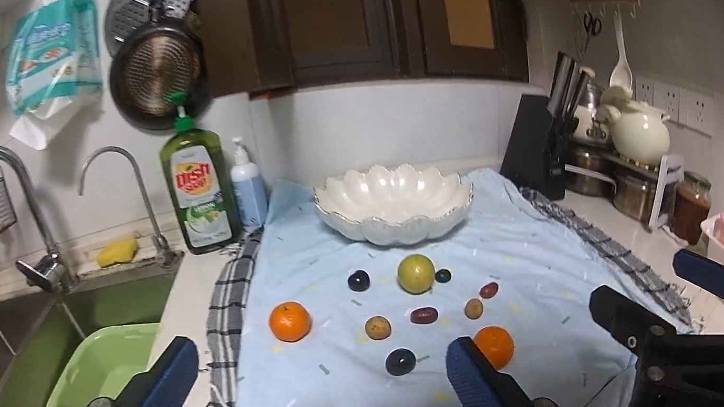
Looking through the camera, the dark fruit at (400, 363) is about 286 mm away.
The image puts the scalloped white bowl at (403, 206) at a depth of 615 mm.
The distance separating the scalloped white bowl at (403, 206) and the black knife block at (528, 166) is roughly 318 mm.
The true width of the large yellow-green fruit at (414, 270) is 46 mm.
